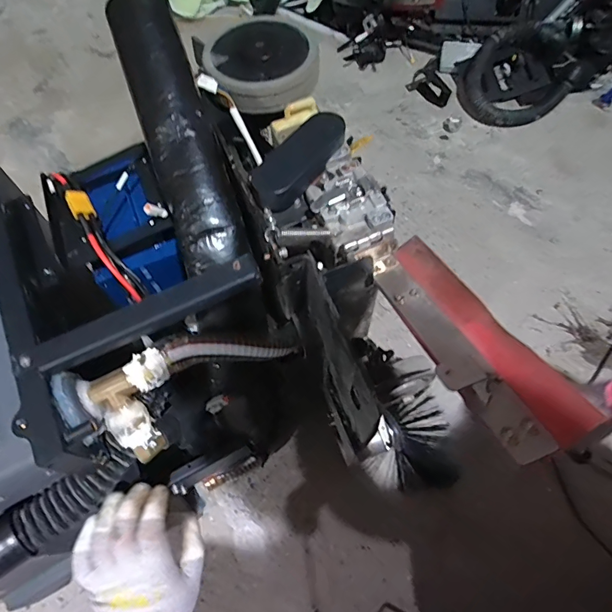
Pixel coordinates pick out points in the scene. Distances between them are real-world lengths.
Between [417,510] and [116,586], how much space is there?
465mm

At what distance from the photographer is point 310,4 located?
1.109 m

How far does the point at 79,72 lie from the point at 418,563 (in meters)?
1.354

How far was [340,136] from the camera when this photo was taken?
0.440 metres

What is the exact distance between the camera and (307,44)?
0.524 m

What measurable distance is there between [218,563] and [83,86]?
1.142m

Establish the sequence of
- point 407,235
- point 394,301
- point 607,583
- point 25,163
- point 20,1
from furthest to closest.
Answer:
point 20,1
point 25,163
point 407,235
point 607,583
point 394,301

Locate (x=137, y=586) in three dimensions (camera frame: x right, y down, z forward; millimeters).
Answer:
(-149, 247, 356)

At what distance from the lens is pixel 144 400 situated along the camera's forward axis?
1.335ft

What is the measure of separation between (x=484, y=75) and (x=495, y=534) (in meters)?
0.971

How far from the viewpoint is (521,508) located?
65.3 cm

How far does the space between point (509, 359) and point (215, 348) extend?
250mm

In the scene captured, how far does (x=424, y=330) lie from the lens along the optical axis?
0.337 metres

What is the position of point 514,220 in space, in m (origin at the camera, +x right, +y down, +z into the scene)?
(0.444, -0.180, 0.903)

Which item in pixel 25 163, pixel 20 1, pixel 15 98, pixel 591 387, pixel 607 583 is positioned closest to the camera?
pixel 591 387

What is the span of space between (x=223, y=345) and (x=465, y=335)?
0.707 feet

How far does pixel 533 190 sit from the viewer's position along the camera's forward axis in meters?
0.928

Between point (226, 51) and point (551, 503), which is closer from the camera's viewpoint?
point (226, 51)

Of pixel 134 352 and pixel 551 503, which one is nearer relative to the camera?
pixel 134 352

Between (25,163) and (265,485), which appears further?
(25,163)

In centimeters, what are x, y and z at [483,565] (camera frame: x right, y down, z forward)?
(27.6, 40.3, 63.8)

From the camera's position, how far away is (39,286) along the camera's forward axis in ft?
1.392

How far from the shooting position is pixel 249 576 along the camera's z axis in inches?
24.05
